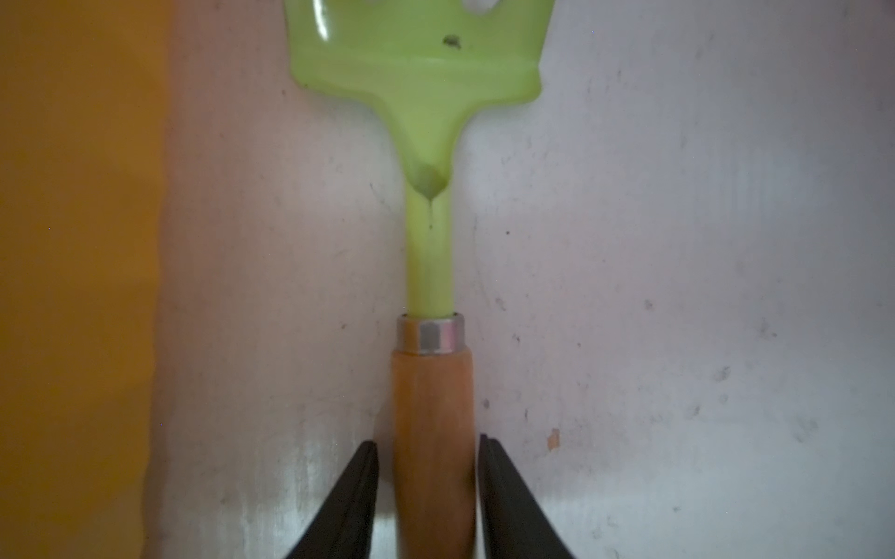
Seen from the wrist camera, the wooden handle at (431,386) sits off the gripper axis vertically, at 3.0 cm up.
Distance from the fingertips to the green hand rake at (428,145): 8.5 cm.
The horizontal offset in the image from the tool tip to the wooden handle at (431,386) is 0.1 cm left.
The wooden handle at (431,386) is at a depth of 7.8 cm.
